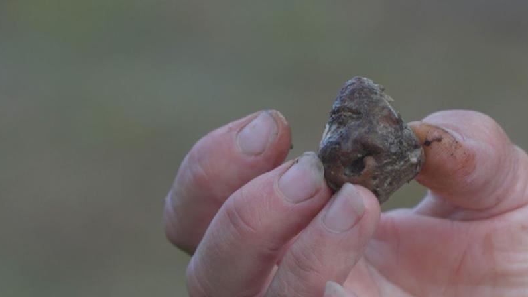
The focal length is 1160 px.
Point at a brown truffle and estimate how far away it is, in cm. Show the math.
Position in the image: (368, 141)
Edges: (345, 83), (389, 195)
Span in the image = √((389 − 345)² + (195 − 83)²) = 120 px
True span ≈ 3.0 cm
Distance from the camera = focal length × true span / span in the image = 1160 × 3.0 / 120 = 29.0 cm
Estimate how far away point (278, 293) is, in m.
0.294
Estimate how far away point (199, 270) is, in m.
0.317
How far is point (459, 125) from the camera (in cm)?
30.7
